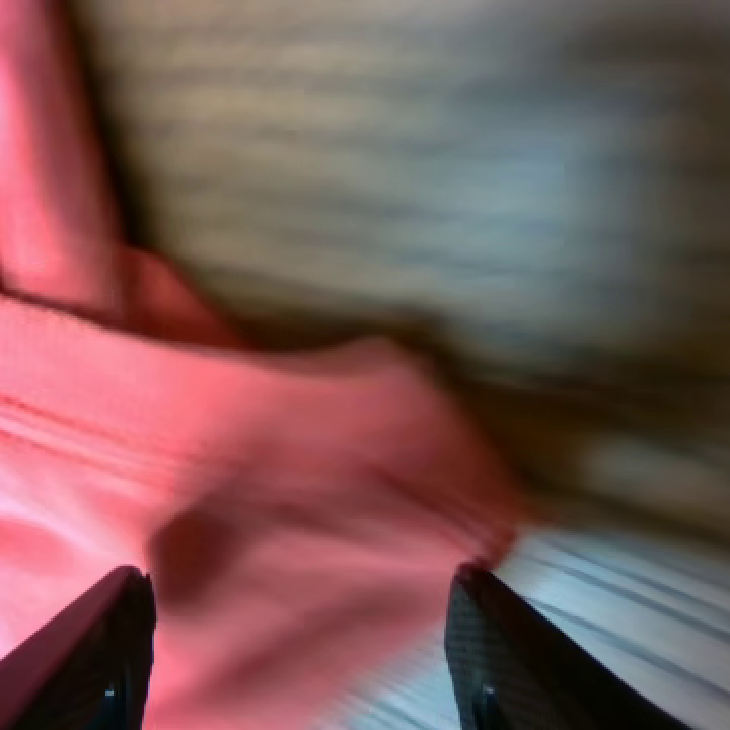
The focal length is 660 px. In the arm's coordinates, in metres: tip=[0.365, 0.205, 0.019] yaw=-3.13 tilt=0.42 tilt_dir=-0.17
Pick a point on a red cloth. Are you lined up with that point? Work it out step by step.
Red cloth: at (138, 453)
Where the gripper would land: (335, 545)
Error right in the image ~ -0.033 m
Error up in the image ~ 0.012 m
Image right, in the arm's axes = (cos(yaw), sin(yaw)) = (cos(-3.13), sin(-3.13)) = (-1.000, -0.012)
Image up, in the arm's axes = (-sin(yaw), cos(yaw)) = (0.012, -1.000)
Move = error right * image right + error up * image up = -0.033 * (-1.000, -0.012) + 0.012 * (0.012, -1.000) = (0.033, -0.012) m
New position = tip + move = (0.365, 0.205) + (0.033, -0.012) = (0.398, 0.193) m
Length of the move = sqrt(0.033**2 + (-0.012)**2) = 0.035 m
Lined up (within 0.02 m)? 0.035 >= 0.02, so no
